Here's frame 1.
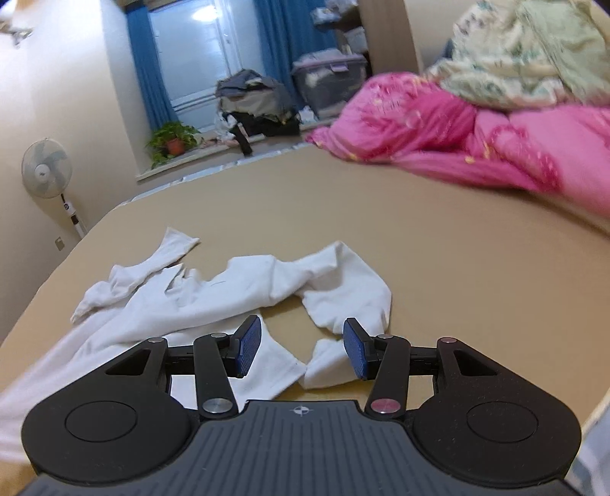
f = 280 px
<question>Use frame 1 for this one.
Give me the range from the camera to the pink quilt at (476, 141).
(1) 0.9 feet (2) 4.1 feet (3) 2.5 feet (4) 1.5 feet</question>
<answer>(3)</answer>
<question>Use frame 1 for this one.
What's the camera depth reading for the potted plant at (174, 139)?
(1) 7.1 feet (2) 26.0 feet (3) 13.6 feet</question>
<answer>(1)</answer>
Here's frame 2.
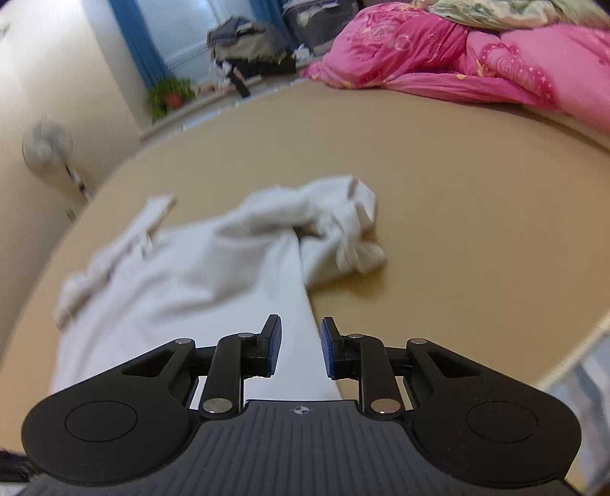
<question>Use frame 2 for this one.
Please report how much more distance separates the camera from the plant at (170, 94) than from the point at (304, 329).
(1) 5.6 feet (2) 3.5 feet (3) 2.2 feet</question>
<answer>(1)</answer>
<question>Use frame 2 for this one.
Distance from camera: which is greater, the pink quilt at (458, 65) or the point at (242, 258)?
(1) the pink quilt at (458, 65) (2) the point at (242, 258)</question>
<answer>(1)</answer>
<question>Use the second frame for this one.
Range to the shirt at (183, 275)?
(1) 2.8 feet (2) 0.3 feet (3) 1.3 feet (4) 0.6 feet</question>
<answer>(3)</answer>
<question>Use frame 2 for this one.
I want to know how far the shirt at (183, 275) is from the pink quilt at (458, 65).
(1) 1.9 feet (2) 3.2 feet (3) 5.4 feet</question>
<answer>(2)</answer>
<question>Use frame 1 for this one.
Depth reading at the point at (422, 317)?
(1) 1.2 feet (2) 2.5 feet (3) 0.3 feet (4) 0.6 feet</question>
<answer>(1)</answer>
